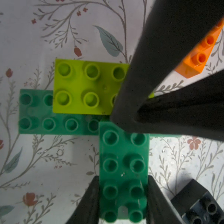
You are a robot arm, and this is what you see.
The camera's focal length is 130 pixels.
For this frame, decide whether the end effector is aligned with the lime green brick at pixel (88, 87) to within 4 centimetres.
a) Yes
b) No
b) No
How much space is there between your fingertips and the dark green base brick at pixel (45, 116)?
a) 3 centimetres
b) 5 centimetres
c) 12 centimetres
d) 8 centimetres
d) 8 centimetres
